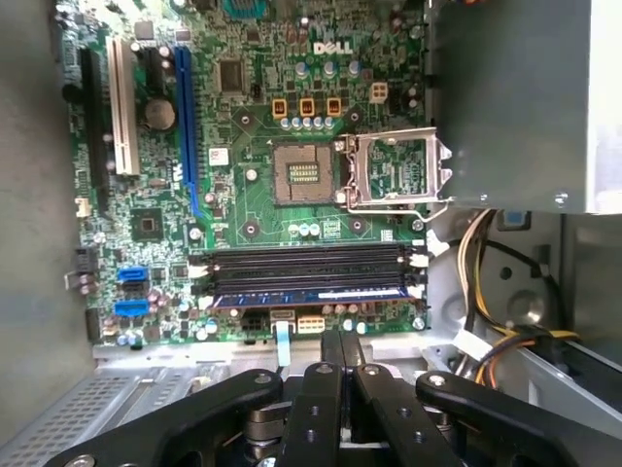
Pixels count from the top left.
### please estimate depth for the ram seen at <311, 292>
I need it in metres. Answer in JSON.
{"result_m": 0.265}

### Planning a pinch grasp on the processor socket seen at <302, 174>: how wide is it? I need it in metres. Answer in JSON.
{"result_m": 0.041}

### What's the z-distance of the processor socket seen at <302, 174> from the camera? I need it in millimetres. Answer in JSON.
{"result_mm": 268}

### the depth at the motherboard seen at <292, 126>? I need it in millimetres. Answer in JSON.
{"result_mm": 264}

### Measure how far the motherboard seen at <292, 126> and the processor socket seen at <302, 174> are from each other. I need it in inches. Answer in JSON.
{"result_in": 1.3}

